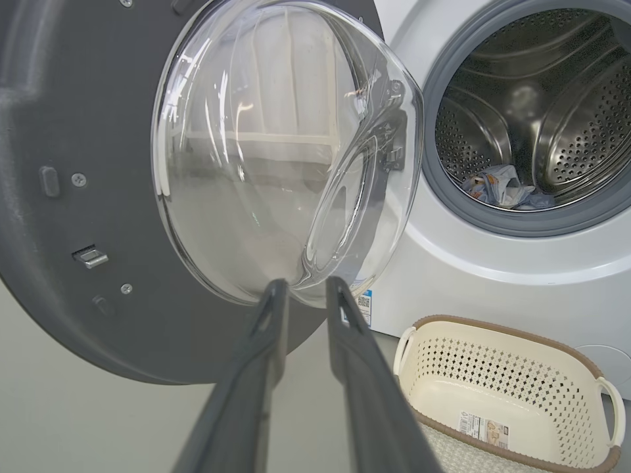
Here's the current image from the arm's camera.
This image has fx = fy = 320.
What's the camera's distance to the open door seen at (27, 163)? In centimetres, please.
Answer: It's 13.2 centimeters away.
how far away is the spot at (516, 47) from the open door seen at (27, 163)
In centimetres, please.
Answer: Just about 77.5 centimeters.
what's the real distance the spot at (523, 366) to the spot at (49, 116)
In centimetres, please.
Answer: 65.1 centimeters
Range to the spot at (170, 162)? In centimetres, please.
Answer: The camera is 17.5 centimeters from the spot at (170, 162).
